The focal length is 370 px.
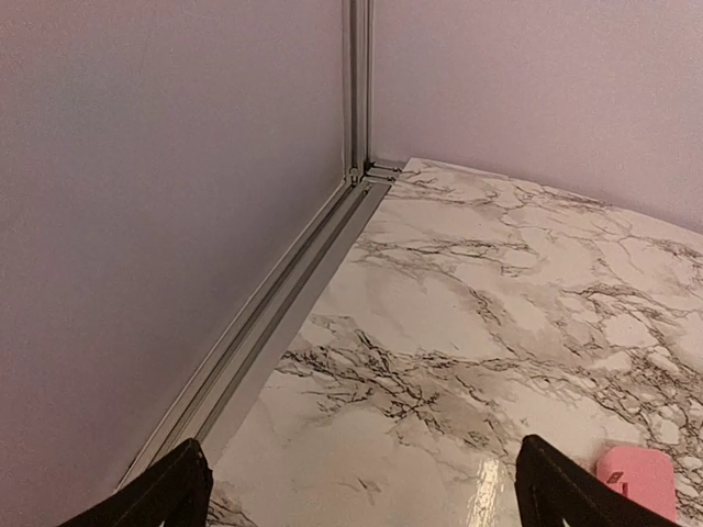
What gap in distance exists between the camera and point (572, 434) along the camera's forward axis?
20.0 cm

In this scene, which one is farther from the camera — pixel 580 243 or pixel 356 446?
pixel 580 243

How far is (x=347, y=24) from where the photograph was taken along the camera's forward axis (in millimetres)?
398

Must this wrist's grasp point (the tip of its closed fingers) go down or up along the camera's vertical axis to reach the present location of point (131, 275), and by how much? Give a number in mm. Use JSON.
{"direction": "up", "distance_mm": 50}

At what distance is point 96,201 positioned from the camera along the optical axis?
0.550ft

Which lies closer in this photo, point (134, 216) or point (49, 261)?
point (49, 261)

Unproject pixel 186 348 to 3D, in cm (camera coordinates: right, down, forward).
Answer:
(-13.8, 6.2, 27.2)

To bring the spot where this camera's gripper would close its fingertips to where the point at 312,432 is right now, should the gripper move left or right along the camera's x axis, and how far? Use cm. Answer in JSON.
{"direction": "left", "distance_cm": 2.9}

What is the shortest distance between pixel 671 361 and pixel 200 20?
45.2cm

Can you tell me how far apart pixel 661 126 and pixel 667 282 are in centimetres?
20.9

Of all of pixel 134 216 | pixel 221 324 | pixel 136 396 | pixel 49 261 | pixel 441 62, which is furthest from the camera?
pixel 441 62

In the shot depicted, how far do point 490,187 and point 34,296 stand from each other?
0.47 m

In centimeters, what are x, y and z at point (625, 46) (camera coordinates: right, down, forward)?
(32.0, -26.9, 30.8)

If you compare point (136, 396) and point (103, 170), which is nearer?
point (103, 170)

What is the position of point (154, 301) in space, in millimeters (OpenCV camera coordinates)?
(-141, 21, 230)

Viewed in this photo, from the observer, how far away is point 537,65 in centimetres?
37.1

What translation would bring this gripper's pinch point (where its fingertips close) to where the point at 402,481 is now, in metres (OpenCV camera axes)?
(0.024, 0.067, 0.094)

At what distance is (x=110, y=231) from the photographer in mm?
182

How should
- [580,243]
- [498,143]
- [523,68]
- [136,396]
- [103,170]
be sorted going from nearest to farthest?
[103,170], [136,396], [580,243], [523,68], [498,143]

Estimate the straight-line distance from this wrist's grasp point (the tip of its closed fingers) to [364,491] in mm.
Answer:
115

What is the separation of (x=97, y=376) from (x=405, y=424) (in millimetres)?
196

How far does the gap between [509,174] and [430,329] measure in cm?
31.2

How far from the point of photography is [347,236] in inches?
14.81

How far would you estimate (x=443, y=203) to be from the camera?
0.41 m

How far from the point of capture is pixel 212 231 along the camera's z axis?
0.918ft

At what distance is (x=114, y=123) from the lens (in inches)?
6.50

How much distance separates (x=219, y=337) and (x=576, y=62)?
50.0 cm
